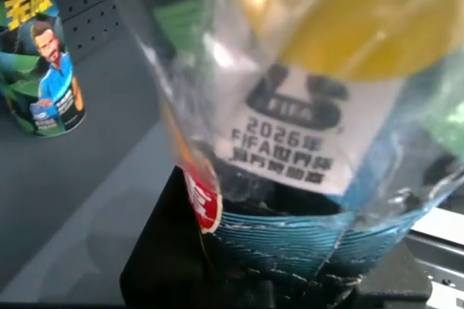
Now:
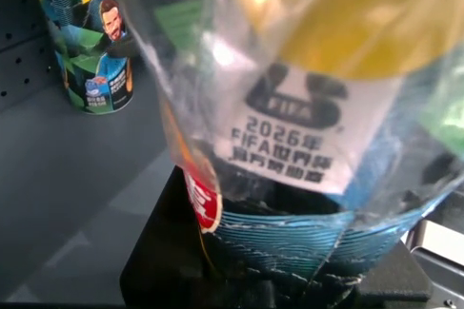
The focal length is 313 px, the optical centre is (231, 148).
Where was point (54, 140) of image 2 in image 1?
[5, 168]
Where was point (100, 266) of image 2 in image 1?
[57, 286]
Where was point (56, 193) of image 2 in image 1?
[9, 220]
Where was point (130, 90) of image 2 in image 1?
[80, 109]
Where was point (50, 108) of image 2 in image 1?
[0, 137]
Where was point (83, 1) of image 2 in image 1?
[10, 27]
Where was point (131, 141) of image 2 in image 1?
[84, 159]
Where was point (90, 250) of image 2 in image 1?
[46, 272]
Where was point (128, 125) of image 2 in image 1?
[81, 144]
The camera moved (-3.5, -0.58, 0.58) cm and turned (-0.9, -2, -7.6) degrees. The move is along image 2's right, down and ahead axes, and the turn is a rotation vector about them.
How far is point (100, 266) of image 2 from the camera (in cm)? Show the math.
In image 1: (57, 286)
Lens distortion: small
With the camera's turn undone = (57, 286) rotated by (0.9, 2, 7.6) degrees = (56, 255)
Disparity in x = 56 − 100 = -44 px
Pixels from centre = 56 − 231 = -175 px
Depth = (focal length × move right − pixels from centre × move ahead) / disparity = (313 × (-3.5) − (-175) × 0.58) / (-44) = (-1095.5 − (-101.5)) / (-44) = -994 / (-44) = 22.6 cm
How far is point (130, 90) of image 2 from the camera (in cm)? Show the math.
In image 1: (80, 109)
Lens distortion: small
With the camera's turn undone = (80, 109) rotated by (0.9, 2, 7.6) degrees = (100, 86)
Disparity in x = 100 − 130 = -30 px
Pixels from centre = 100 − 231 = -131 px
Depth = (focal length × move right − pixels from centre × move ahead) / disparity = (313 × (-3.5) − (-131) × 0.58) / (-30) = (-1095.5 − (-75.98)) / (-30) = -1019.52 / (-30) = 34.0 cm
